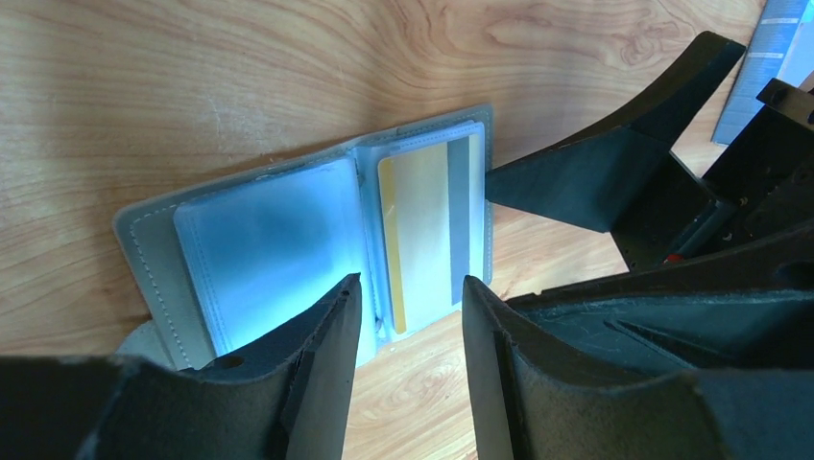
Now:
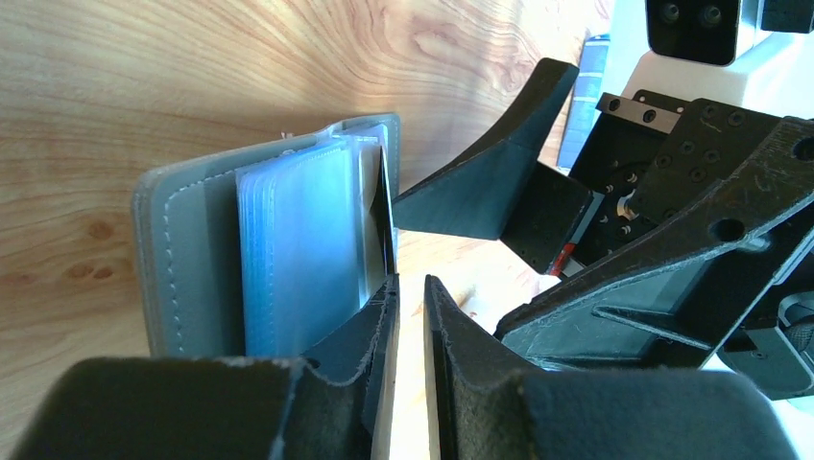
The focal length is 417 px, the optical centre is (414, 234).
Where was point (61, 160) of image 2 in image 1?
[122, 203]
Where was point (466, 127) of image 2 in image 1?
[564, 116]
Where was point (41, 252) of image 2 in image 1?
[114, 272]
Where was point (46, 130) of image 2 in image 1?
[108, 181]
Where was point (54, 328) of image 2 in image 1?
[129, 326]
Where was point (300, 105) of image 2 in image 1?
[343, 125]
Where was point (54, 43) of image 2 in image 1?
[107, 113]
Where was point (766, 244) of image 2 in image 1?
out of view
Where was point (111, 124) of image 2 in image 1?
[159, 169]
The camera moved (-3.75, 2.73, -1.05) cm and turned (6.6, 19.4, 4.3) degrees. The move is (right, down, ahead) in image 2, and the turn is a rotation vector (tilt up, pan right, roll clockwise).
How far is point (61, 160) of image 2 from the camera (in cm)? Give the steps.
Match in image 1: (122, 203)
Lens distortion: small
With the camera's turn undone = (122, 203) rotated by (-6.6, -19.4, -4.3) degrees = (-169, 287)
Disparity in x = -169 - 61 = -230 px
Pixels from centre = -169 - 414 = -583 px
Depth = (focal length * move right - pixels from centre * move ahead) / disparity = (417 * (-3.75) - (-583) * (-1.05)) / (-230) = (-1563.75 - 612.15) / (-230) = -2175.9 / (-230) = 9.5 cm
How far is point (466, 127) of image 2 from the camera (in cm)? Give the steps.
Match in image 1: (564, 116)
Lens distortion: small
With the camera's turn undone = (564, 116) rotated by (-6.6, -19.4, -4.3) degrees = (408, 167)
Disparity in x = 408 - 466 = -58 px
Pixels from centre = 408 - 414 = -6 px
Depth = (focal length * move right - pixels from centre * move ahead) / disparity = (417 * (-3.75) - (-6) * (-1.05)) / (-58) = (-1563.75 - 6.3) / (-58) = -1570.05 / (-58) = 27.1 cm
